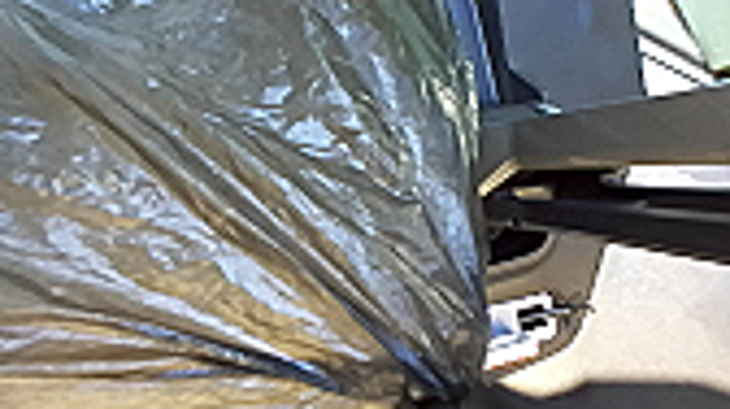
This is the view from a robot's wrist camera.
the spot at (358, 354) depth value (inches) = 4.8
nearer of the spot at (510, 206) and the spot at (506, 58) = spot at (510, 206)
nearer the camera, the spot at (497, 219) or the spot at (345, 137) = spot at (345, 137)
